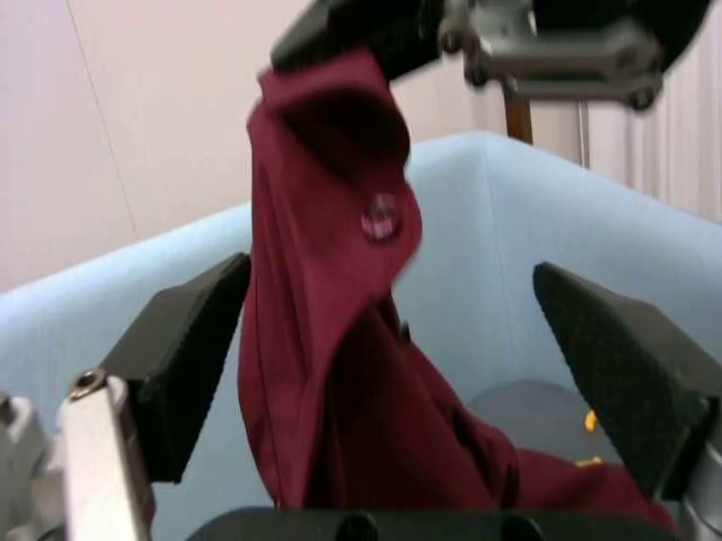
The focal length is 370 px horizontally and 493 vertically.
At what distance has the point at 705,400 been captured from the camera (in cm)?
7.1

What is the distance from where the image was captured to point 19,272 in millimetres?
522

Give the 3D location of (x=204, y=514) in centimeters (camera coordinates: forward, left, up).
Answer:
(52.5, 21.9, -25.9)

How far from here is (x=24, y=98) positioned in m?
0.50

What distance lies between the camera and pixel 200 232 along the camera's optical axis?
52.3 centimetres

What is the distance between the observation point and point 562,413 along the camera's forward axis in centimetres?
59.6

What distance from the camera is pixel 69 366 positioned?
17.45 inches

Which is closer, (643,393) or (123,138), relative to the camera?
(643,393)

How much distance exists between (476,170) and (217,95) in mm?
463

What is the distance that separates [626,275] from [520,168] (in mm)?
205

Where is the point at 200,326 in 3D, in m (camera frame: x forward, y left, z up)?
(0.094, 0.040, -0.010)

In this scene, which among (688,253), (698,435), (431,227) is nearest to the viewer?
(698,435)

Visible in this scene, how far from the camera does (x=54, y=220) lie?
53.4 centimetres

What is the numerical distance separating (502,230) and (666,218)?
251 mm

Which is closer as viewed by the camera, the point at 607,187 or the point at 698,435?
the point at 698,435

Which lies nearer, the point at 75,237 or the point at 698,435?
the point at 698,435

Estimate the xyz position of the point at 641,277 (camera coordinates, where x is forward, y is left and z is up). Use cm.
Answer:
(46.6, -36.7, -0.3)

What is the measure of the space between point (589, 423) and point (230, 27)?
2.448 feet

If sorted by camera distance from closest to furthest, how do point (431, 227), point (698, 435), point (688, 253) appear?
point (698, 435), point (688, 253), point (431, 227)

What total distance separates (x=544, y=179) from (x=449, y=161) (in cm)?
15.6

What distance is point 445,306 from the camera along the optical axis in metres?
0.66

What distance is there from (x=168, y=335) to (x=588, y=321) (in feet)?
0.36

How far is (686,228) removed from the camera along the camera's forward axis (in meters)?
0.42
